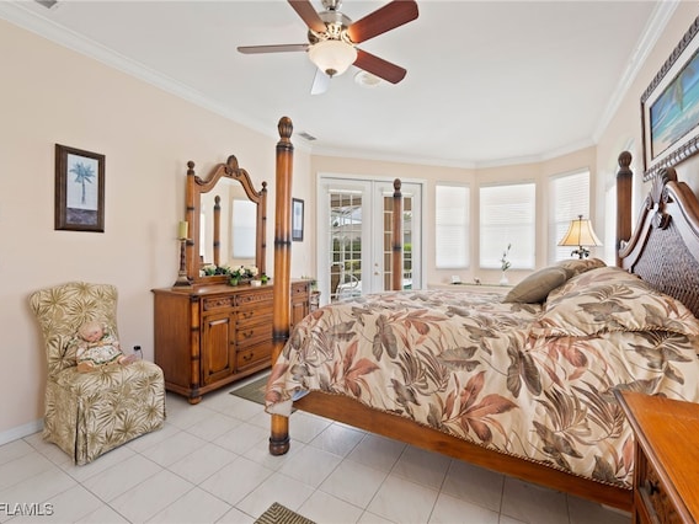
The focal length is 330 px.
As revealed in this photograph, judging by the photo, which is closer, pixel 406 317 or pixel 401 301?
pixel 406 317

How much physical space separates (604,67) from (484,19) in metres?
1.32

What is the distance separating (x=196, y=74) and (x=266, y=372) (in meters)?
2.85

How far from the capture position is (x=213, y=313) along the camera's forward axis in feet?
9.31

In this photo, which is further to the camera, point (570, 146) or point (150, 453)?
point (570, 146)

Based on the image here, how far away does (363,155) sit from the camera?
501 cm

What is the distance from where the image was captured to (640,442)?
0.78 metres

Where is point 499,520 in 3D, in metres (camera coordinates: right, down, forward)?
(0.70, 1.20, 1.52)

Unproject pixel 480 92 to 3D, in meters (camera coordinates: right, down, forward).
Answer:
(1.24, -1.59, 3.09)

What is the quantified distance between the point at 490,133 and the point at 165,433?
4.43 meters

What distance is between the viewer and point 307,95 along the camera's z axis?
10.7ft

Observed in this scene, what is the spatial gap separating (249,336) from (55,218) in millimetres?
1681

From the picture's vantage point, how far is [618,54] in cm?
246

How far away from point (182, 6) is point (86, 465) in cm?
280

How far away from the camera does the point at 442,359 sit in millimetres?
1532

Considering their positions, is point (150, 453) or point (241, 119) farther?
point (241, 119)

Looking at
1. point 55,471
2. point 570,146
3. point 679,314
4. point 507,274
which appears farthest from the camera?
point 507,274

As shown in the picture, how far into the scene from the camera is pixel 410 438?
1659 mm

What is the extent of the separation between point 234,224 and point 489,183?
12.8 ft

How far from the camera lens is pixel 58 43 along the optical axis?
2.40 m

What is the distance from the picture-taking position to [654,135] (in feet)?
7.14

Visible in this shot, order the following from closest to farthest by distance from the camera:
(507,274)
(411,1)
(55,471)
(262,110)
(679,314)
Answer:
1. (679,314)
2. (411,1)
3. (55,471)
4. (262,110)
5. (507,274)

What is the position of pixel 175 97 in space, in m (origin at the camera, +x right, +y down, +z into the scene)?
(-1.59, -1.51, 3.13)
